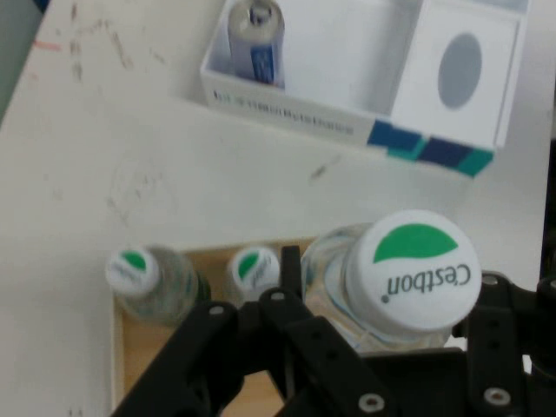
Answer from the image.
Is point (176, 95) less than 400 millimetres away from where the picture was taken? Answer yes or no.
no
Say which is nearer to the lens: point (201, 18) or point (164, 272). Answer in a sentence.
Point (201, 18) and point (164, 272) differ in depth, and the closer of them is point (164, 272).
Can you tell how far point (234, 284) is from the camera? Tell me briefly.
Point (234, 284) is at a depth of 360 millimetres.
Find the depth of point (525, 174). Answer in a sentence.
From the look of it, point (525, 174) is 567 millimetres from the camera.
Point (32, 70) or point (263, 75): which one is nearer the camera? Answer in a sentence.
Of point (263, 75) and point (32, 70), the one nearer the lens is point (263, 75).
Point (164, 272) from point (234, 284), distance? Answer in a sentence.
Taking depth into account, point (164, 272) and point (234, 284) are 62 millimetres apart.
